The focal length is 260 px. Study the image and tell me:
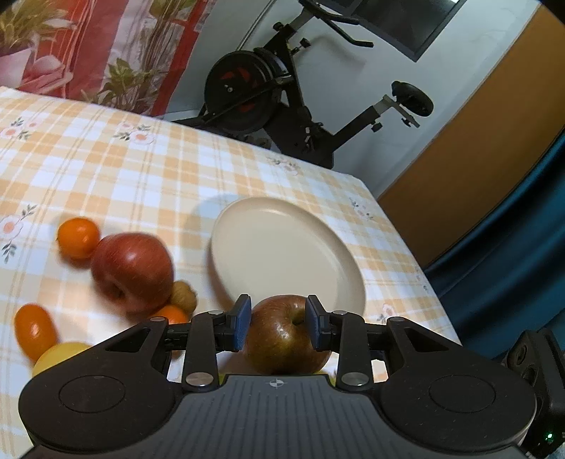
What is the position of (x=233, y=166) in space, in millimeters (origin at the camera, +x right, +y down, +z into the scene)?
(-66, -111, 389)

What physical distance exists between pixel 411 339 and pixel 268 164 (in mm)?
413

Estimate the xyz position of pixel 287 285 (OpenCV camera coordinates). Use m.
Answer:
(0.012, 0.050, 0.286)

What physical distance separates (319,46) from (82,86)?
121.9cm

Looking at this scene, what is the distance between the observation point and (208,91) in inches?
50.07

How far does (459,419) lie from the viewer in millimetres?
38

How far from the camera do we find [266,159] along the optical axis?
463mm

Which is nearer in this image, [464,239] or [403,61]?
[464,239]

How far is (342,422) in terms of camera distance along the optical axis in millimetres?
45

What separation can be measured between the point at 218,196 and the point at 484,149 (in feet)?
2.672

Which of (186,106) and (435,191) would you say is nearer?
(435,191)

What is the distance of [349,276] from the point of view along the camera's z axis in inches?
13.09

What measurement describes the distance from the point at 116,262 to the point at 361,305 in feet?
0.843

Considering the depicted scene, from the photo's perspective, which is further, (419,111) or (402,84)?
(419,111)

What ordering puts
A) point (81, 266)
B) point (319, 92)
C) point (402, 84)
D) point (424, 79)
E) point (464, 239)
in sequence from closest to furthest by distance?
point (81, 266) < point (464, 239) < point (402, 84) < point (424, 79) < point (319, 92)

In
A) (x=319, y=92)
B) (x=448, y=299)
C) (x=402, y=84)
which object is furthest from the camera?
(x=319, y=92)

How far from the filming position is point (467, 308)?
0.561 meters

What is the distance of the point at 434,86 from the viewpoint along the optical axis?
0.992 metres

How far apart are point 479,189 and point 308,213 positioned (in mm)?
703

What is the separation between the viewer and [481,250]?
27.53 inches

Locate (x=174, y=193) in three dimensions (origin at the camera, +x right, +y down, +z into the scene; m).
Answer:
(-0.120, -0.054, 0.292)

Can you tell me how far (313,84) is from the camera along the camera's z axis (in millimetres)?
1278

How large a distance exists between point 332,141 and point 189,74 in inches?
34.60
